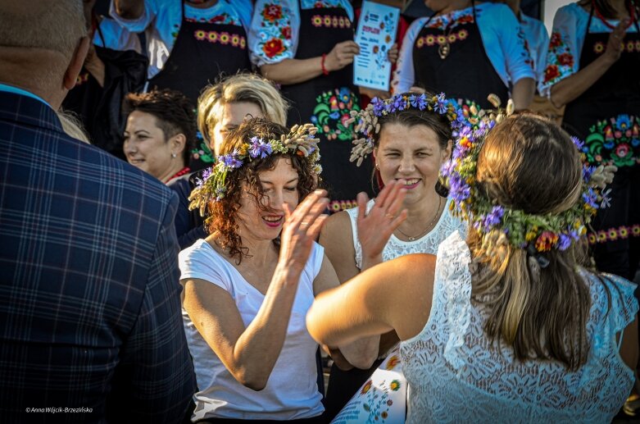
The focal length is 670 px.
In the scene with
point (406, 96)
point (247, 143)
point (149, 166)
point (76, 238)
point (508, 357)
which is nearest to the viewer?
point (76, 238)

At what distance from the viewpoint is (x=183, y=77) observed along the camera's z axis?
4.58m

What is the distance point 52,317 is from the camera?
1.53 meters

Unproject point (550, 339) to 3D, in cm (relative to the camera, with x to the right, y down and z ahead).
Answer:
(63, 35, 183)

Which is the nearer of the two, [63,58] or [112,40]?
[63,58]

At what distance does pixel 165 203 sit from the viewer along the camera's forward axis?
1.67 meters

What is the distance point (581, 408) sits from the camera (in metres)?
1.89

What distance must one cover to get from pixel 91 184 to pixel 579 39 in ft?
14.2

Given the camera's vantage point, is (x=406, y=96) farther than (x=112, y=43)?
No

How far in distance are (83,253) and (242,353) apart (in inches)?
32.3

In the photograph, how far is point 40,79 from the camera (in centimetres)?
159

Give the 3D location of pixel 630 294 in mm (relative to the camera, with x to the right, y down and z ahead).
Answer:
(925, 244, 1982)

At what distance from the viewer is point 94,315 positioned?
1.57 meters

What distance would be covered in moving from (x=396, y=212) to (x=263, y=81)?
1901 mm

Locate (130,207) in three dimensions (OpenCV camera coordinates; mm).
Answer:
(-458, -10, 1609)

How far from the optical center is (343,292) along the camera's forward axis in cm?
201

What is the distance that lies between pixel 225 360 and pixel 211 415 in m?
0.31

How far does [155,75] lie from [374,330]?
317 centimetres

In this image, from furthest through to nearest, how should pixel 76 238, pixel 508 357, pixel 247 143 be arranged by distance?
1. pixel 247 143
2. pixel 508 357
3. pixel 76 238

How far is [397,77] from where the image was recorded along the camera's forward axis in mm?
4953

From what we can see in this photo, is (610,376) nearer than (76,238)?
No

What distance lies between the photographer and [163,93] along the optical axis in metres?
4.37

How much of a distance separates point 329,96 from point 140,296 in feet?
10.4
